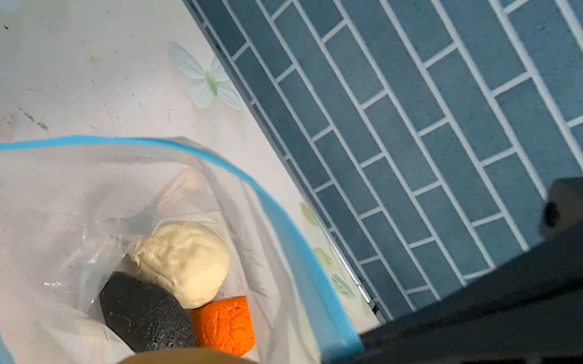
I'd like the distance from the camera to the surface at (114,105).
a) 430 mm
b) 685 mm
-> a
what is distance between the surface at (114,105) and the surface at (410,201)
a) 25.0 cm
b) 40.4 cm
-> b
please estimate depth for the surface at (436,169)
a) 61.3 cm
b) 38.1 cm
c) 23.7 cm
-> a
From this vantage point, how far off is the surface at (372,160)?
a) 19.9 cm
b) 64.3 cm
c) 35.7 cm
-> b
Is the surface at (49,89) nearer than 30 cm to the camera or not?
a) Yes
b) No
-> b
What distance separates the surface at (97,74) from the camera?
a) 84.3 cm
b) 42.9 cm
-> b
